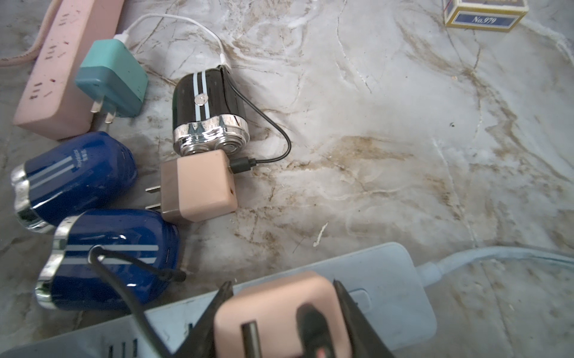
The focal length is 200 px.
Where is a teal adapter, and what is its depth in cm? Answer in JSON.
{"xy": [110, 77], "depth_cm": 15.7}
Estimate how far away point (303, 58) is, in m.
0.199
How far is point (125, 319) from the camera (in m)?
0.105
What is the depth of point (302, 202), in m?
0.150
